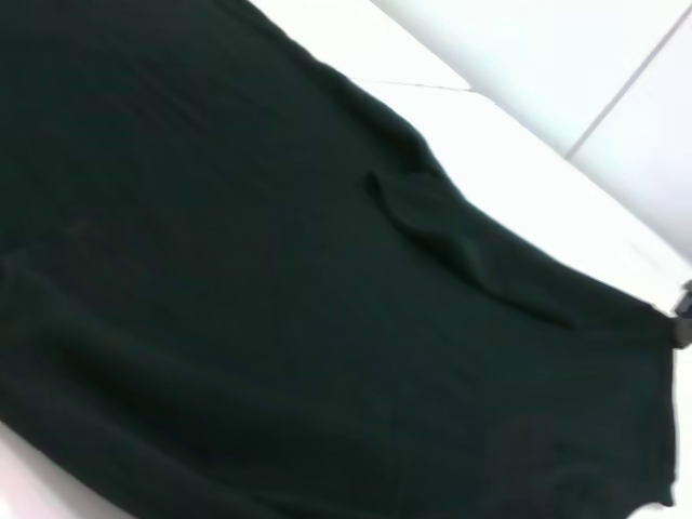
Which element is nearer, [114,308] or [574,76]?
[114,308]

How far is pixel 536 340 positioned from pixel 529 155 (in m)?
0.433

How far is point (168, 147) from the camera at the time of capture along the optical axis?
0.419 meters

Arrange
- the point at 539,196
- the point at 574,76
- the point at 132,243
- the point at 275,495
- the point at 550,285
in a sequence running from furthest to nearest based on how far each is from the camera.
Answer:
the point at 574,76 → the point at 539,196 → the point at 550,285 → the point at 132,243 → the point at 275,495

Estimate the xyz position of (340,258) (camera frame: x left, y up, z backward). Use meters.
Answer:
(-0.001, 0.003, -0.423)

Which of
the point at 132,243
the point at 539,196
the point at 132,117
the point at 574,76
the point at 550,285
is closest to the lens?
the point at 132,243

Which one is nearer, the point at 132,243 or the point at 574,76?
the point at 132,243

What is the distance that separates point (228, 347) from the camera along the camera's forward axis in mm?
316

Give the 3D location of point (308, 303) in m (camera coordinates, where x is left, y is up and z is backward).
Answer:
(0.017, -0.023, -0.372)

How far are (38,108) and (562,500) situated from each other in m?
0.363

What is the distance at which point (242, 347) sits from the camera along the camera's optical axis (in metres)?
0.321

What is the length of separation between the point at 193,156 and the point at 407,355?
18.7 centimetres

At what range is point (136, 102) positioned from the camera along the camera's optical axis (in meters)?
0.442

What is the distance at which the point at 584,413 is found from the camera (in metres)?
0.431

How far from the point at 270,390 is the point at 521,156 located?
2.005 ft

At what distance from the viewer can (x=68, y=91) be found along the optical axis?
0.410 meters

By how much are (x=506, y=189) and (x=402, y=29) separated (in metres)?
0.429

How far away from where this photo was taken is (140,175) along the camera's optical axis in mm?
382

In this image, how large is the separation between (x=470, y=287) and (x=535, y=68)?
22.52 inches

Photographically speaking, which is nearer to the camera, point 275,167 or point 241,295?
point 241,295

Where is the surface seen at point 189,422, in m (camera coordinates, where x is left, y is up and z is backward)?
(0.061, -0.066, -0.273)

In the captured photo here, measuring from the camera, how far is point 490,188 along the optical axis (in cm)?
67.2

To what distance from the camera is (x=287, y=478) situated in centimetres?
27.9
